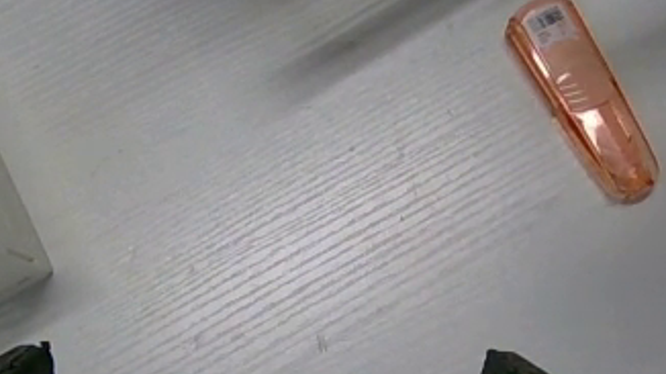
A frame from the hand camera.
teleop here, will the orange marker at 583,97 fit between the pads at 60 mm open?
A: No B: Yes
B: Yes

What's the z-distance of the orange marker at 583,97 from the camera?
A: 304 mm B: 607 mm C: 152 mm
A: 304 mm

Need to know how long the orange marker at 583,97 is before moving on.
A: 88 mm B: 55 mm
A: 88 mm

